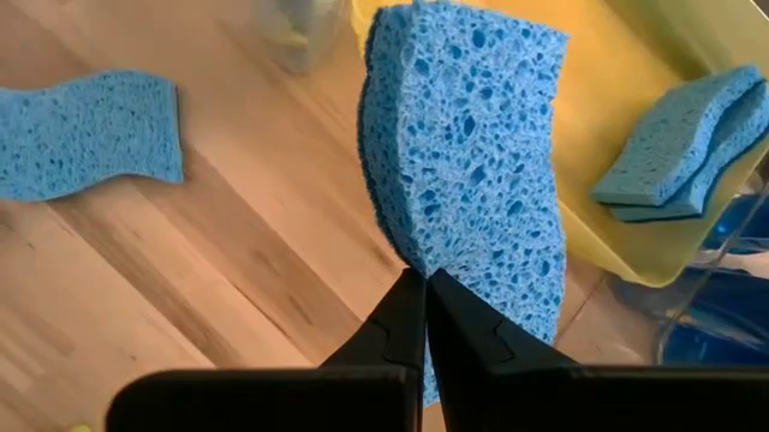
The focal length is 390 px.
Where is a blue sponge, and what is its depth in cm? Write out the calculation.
Pixel: (89, 131)
Edge pixels: (79, 79), (93, 183)
Size in the image = √((93 - 79)² + (183 - 79)²) = 105 px
Physical size ≈ 6.1 cm
Depth = focal length · physical size / size in the image = 390 · 6.1 / 105 = 22.7 cm
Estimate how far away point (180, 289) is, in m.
0.249
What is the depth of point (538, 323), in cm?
12.8
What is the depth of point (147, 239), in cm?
24.6
